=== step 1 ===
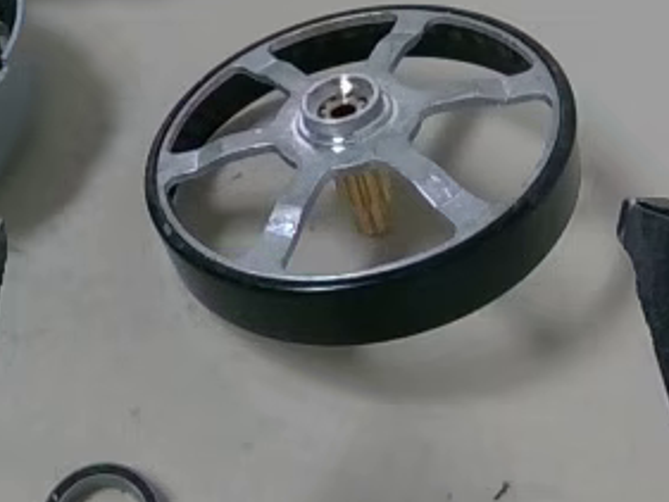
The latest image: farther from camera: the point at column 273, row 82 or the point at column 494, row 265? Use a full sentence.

Checking the point at column 273, row 82 against the point at column 494, row 265, the farther from the camera turns out to be the point at column 273, row 82.

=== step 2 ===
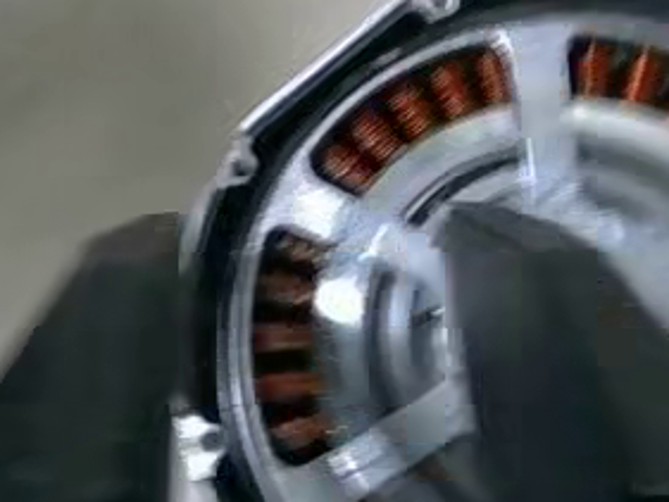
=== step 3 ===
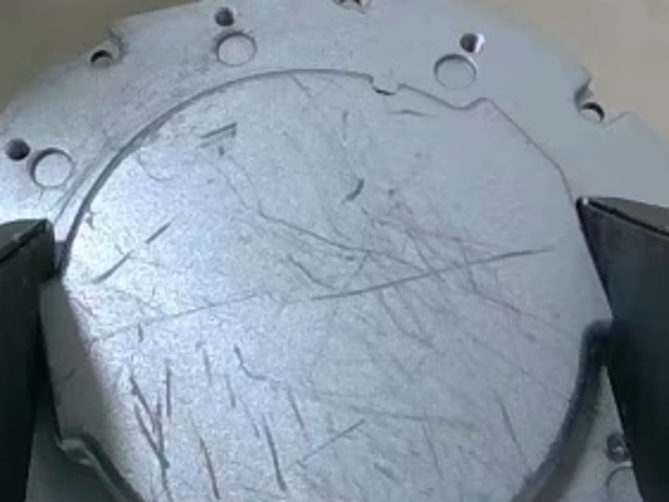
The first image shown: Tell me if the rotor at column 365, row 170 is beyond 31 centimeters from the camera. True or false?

False.

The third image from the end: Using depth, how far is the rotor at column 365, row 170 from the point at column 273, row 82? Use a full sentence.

The distance from the rotor at column 365, row 170 to the point at column 273, row 82 is 3.0 centimeters.

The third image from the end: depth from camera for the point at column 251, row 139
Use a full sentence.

The distance from the camera to the point at column 251, row 139 is 17.7 centimeters.

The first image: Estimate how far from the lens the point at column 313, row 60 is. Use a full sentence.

The estimated depth of the point at column 313, row 60 from the camera is 19.6 centimeters.

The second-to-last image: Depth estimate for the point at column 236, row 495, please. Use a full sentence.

The distance between the lens and the point at column 236, row 495 is 10.1 centimeters.

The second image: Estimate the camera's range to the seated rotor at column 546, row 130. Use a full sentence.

Relative to the camera, the seated rotor at column 546, row 130 sits at a depth of 10.4 centimeters.

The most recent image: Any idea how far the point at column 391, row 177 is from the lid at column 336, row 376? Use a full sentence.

The estimated distance from the lid at column 336, row 376 to the point at column 391, row 177 is 2.3 centimeters.

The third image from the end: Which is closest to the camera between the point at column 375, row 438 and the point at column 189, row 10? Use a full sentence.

Between the point at column 375, row 438 and the point at column 189, row 10, the lens is nearest to the point at column 375, row 438.

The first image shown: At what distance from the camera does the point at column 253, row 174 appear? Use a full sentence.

In camera coordinates, the point at column 253, row 174 has a depth of 19.5 centimeters.

